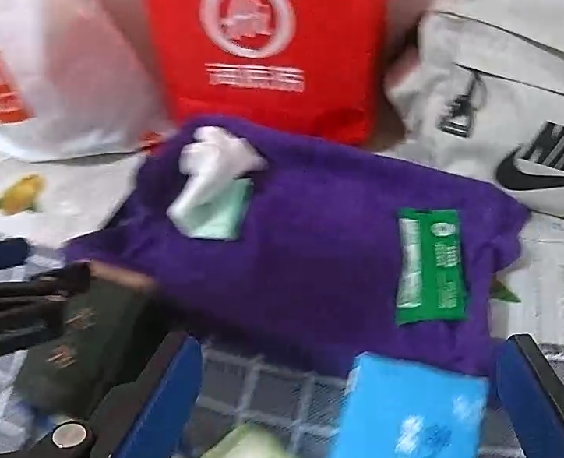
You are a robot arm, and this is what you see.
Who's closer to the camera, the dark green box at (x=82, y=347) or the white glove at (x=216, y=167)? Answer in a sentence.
Between the dark green box at (x=82, y=347) and the white glove at (x=216, y=167), the one closer to the camera is the dark green box.
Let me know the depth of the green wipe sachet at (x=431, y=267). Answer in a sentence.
The estimated depth of the green wipe sachet at (x=431, y=267) from the camera is 393 mm.
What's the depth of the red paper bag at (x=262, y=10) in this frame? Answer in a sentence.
Measured from the camera, the red paper bag at (x=262, y=10) is 401 mm away.
